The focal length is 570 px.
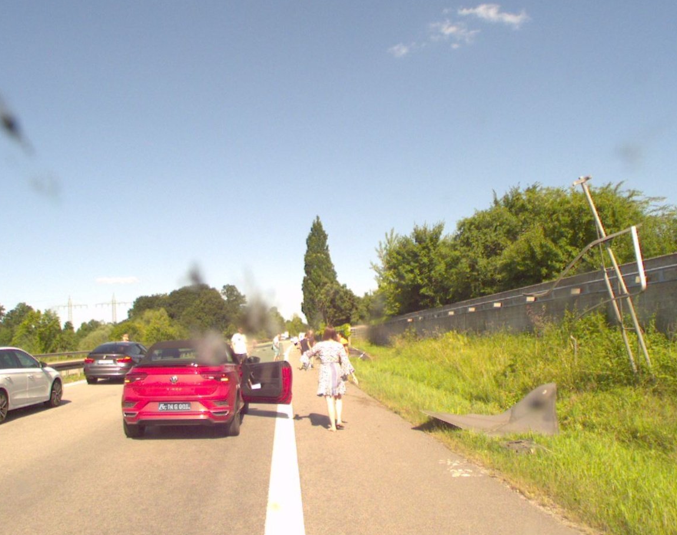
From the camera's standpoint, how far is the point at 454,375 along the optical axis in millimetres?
16990

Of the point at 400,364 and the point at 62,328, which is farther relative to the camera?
the point at 62,328

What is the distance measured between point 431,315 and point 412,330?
14.0 feet

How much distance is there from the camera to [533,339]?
15224 millimetres

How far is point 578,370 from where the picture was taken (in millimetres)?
11734

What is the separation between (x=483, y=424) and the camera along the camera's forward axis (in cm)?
941

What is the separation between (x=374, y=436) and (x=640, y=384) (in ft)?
15.0

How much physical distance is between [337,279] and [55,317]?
36.4 metres

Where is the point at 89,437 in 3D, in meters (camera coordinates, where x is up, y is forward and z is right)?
(-2.64, 8.46, -3.93)

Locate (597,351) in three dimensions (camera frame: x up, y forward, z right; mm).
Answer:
(-1666, 11655, 5025)

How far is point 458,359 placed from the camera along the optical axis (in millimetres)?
17853

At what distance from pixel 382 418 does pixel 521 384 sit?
4.10 meters

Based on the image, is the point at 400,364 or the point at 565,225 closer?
the point at 565,225

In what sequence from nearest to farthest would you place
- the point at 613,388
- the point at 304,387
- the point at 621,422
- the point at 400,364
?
the point at 621,422
the point at 613,388
the point at 304,387
the point at 400,364

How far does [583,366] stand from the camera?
11658 mm

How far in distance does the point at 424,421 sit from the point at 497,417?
1938mm

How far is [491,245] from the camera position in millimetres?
23426

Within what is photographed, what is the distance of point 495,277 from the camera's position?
69.7 ft

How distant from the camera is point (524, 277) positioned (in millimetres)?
20537

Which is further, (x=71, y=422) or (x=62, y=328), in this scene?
(x=62, y=328)

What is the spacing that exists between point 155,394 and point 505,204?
67.7 ft

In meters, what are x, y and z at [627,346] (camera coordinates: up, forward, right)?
(-1.47, 11.01, 5.29)

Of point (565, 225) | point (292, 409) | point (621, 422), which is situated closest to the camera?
point (621, 422)
